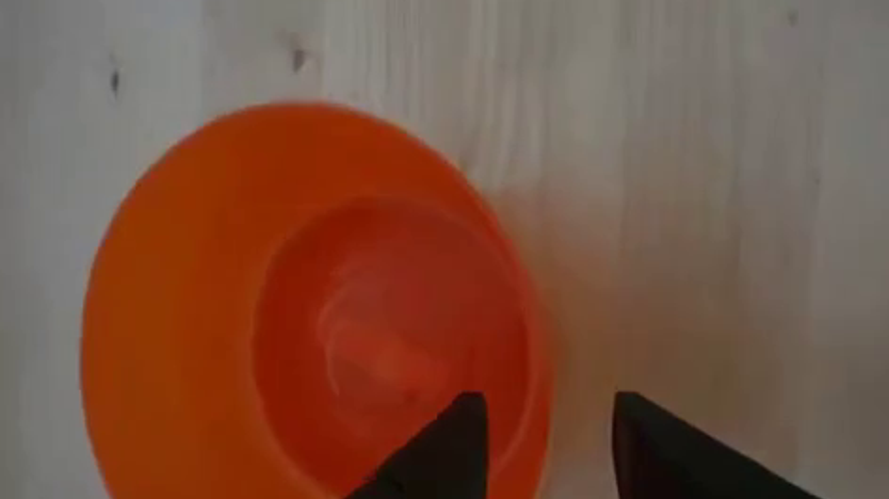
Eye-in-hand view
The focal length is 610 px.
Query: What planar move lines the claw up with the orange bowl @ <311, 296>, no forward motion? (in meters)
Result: Left by 0.063 metres, then up by 0.002 metres
